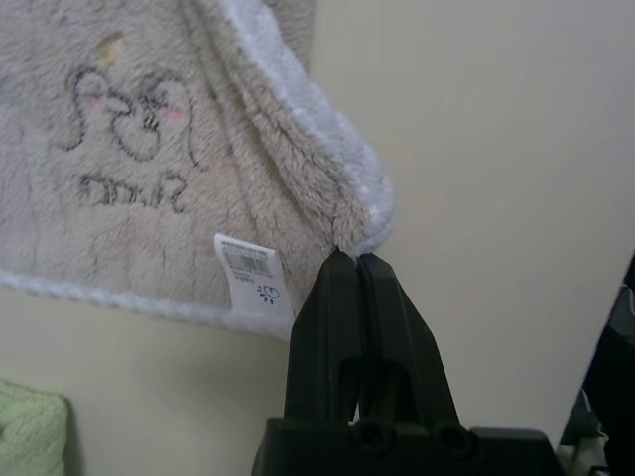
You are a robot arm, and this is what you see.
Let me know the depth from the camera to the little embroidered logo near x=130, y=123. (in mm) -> 146
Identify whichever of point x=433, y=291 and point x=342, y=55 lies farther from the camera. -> point x=433, y=291
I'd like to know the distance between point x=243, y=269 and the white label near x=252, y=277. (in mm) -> 5
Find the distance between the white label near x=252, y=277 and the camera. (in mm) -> 161
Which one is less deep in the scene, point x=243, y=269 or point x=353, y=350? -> point x=353, y=350
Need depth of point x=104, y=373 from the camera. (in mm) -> 209
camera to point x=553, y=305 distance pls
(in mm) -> 158
